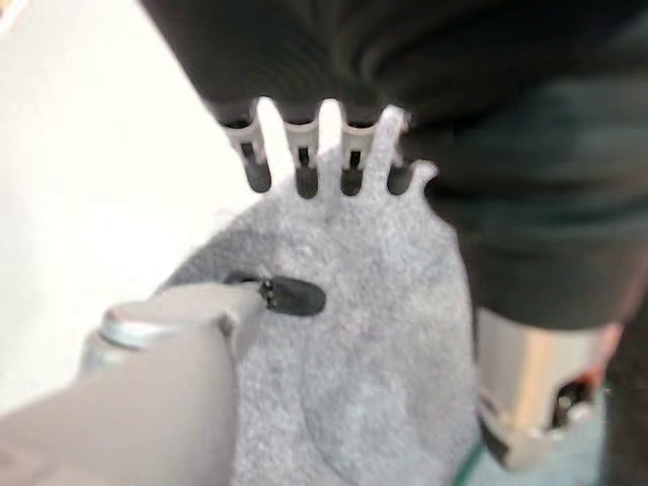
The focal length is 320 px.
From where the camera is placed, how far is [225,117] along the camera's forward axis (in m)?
0.105

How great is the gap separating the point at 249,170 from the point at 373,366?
0.540 meters

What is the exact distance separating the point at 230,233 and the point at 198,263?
0.082 m

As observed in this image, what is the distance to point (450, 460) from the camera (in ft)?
2.075

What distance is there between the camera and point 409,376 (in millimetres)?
636

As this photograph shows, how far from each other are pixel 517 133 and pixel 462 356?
0.687 meters

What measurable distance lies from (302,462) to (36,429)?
0.592 meters

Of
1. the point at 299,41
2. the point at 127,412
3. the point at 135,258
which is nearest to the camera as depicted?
the point at 299,41

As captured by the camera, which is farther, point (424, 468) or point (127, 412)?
point (424, 468)

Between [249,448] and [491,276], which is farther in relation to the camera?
[249,448]

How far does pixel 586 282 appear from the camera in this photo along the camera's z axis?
0.062 metres

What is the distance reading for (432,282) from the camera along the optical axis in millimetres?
655

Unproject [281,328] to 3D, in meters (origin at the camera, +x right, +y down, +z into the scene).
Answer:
(-0.096, 0.127, 0.624)

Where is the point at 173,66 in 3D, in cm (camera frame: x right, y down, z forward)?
(-30.9, -38.9, 62.7)

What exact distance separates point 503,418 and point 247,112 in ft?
0.370

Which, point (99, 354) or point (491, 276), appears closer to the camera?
point (491, 276)

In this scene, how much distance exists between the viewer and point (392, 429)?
62.3cm

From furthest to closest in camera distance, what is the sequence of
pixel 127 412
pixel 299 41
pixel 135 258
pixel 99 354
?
1. pixel 135 258
2. pixel 99 354
3. pixel 127 412
4. pixel 299 41

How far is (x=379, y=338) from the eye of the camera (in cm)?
63.3

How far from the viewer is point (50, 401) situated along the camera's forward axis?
0.410 feet

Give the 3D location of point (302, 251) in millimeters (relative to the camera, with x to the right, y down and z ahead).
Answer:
(-57, -24, 632)

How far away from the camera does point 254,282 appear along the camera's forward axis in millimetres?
599
